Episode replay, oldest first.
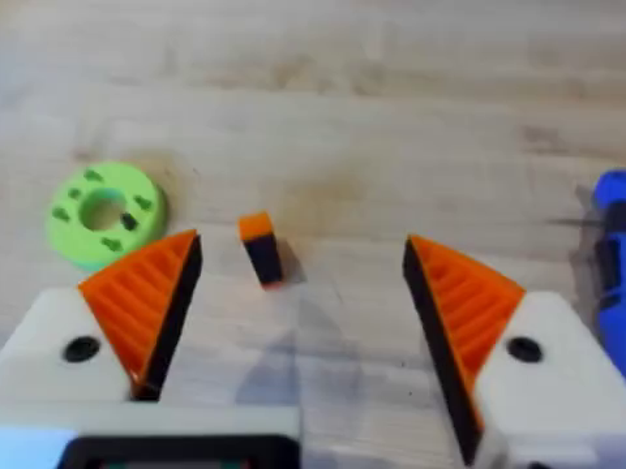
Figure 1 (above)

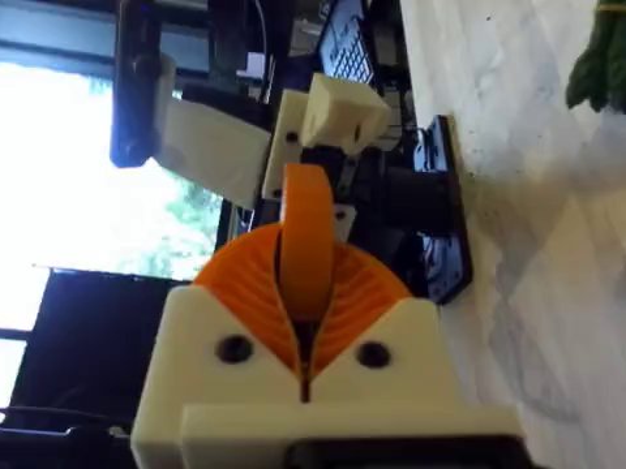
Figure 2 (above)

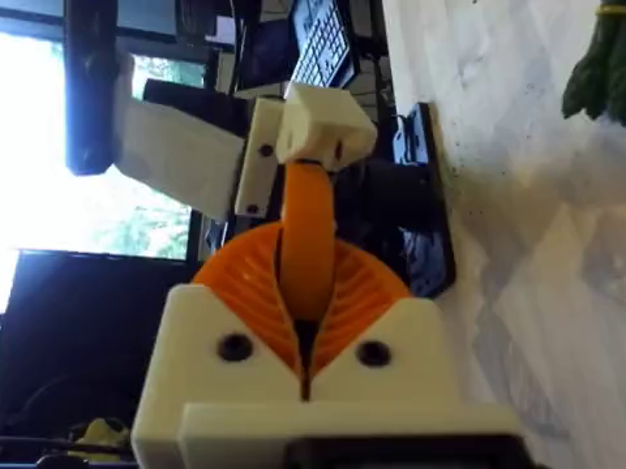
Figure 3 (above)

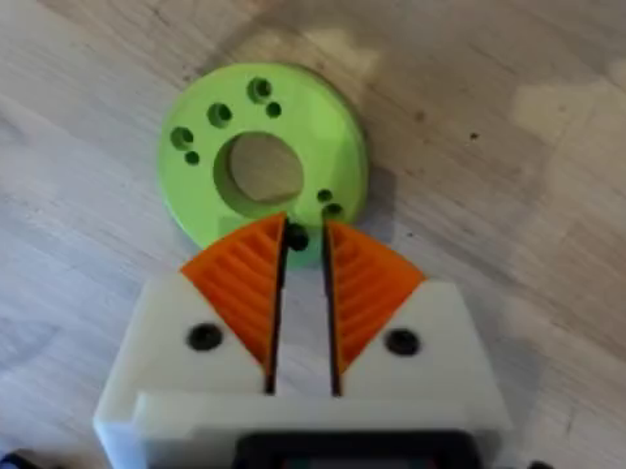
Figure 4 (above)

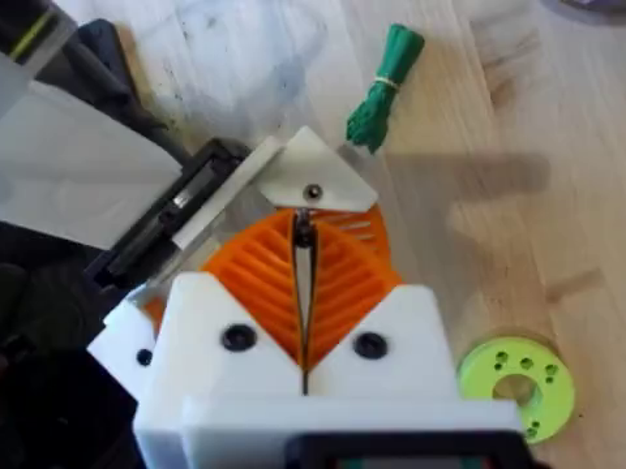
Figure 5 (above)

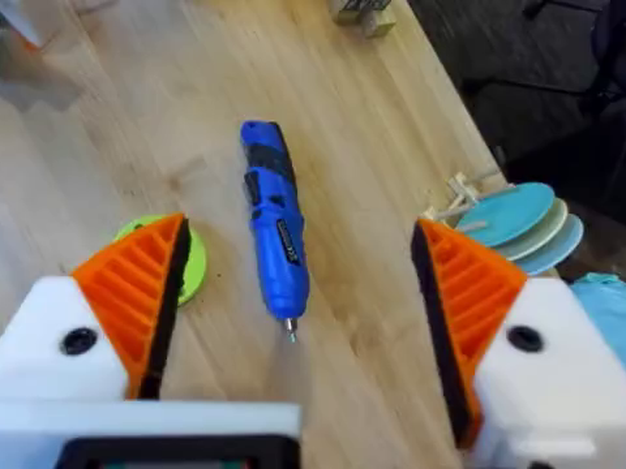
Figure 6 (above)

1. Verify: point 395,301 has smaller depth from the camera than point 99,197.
No.
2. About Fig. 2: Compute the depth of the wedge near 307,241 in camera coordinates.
The wedge near 307,241 is at a depth of 17.5 cm.
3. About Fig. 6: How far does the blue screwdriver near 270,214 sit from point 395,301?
Point 395,301 and the blue screwdriver near 270,214 sit about 18.4 cm from each other.
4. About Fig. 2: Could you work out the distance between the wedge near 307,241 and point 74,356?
As the crow flies, the wedge near 307,241 to point 74,356 is 190.2 cm.
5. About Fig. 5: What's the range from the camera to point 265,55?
Looking through the camera, point 265,55 is about 40.8 cm away.
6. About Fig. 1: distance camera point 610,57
Along the camera's viewing axis, point 610,57 is 42.6 cm out.
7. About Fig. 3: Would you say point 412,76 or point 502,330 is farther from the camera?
Depth comparison of point 412,76 and point 502,330: the farther is point 412,76.
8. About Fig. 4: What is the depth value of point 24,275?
The camera's distance to point 24,275 comes out to 25.3 cm.
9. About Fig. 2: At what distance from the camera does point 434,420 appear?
Point 434,420 has a depth from the camera of 11.5 cm.
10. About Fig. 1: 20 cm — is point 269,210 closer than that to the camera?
No.
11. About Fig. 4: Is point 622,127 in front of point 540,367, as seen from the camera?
Yes.
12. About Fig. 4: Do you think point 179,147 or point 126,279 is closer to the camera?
In the depth comparison of point 179,147 and point 126,279, the closer one is point 179,147.
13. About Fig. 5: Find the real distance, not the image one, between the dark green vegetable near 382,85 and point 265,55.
The vector from the dark green vegetable near 382,85 to point 265,55 has a length of 10.8 cm.
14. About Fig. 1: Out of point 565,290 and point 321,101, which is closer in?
Looking at point 565,290 and point 321,101, the camera sits closer to point 565,290.
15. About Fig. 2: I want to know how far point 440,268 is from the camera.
Relative to the camera, point 440,268 sits at a depth of 47.0 cm.
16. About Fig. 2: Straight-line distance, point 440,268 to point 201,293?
Straight-line distance, point 440,268 to point 201,293: 34.7 cm.
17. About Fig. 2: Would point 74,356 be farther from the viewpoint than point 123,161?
Yes.
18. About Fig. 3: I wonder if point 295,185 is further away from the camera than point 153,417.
Yes.
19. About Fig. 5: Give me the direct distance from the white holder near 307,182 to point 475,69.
The white holder near 307,182 and point 475,69 are 22.5 cm apart.
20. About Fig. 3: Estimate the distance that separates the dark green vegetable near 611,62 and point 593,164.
Between the dark green vegetable near 611,62 and point 593,164, the distance is 5.7 cm.
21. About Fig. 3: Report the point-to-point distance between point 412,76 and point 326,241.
The vector from point 412,76 to point 326,241 has a length of 42.4 cm.
